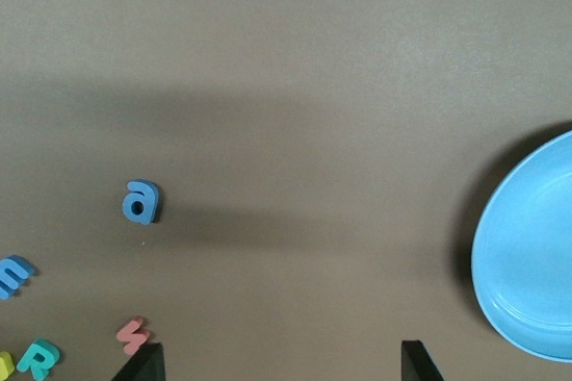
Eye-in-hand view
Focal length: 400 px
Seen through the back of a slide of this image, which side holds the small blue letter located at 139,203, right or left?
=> right
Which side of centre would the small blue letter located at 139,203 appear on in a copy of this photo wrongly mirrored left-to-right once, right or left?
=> right
